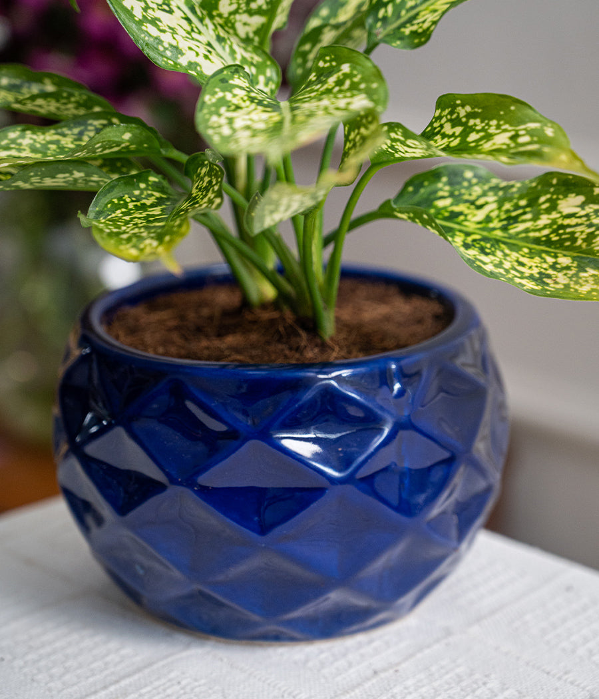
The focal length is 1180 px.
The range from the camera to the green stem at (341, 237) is 40 centimetres.
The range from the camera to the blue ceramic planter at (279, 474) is 37 centimetres.
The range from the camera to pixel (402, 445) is 38 centimetres.
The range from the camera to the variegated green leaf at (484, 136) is 35 centimetres.
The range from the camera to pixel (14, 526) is 52 centimetres.
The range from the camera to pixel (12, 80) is 42 centimetres.
